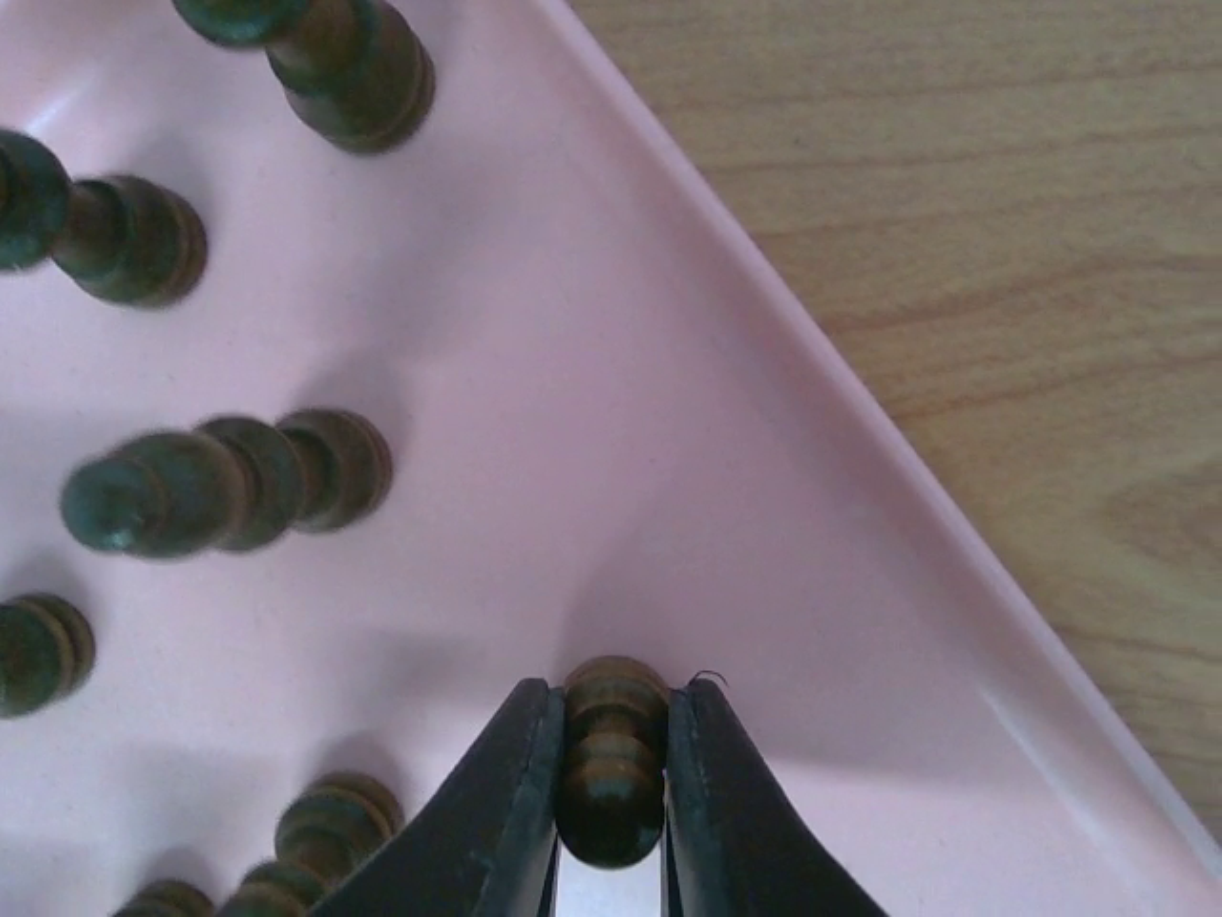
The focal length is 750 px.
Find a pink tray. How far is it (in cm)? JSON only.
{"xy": [652, 469], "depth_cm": 9.8}
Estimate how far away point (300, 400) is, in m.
0.10
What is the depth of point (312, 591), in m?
0.10
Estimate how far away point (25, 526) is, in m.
0.11
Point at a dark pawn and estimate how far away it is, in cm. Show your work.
Position in the image: (121, 234)
Endpoints: (77, 284), (108, 176)
Span in the image = √((108 - 77)² + (284 - 176)²) = 112 px
Real span ≈ 1.4 cm
Distance from the camera = focal length · real span / span in the image = 750 · 1.4 / 112 = 9.4 cm
